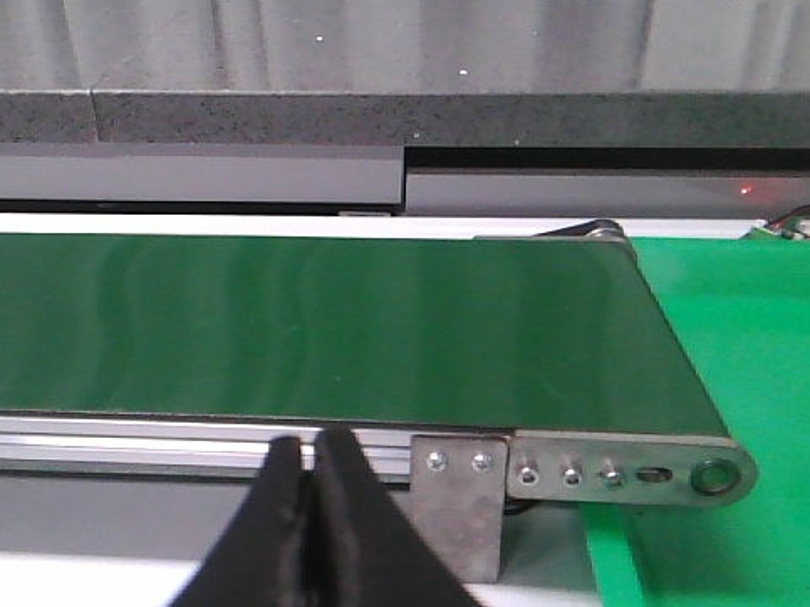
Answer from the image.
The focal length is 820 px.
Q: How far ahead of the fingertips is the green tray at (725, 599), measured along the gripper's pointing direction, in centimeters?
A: 13.2 centimeters.
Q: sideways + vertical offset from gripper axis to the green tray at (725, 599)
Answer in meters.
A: Right 0.145 meters / down 0.139 meters.
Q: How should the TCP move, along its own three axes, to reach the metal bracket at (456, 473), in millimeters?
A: Right 49 millimeters / down 92 millimeters / forward 140 millimeters.
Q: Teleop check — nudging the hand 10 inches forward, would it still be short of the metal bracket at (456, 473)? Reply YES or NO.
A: NO.
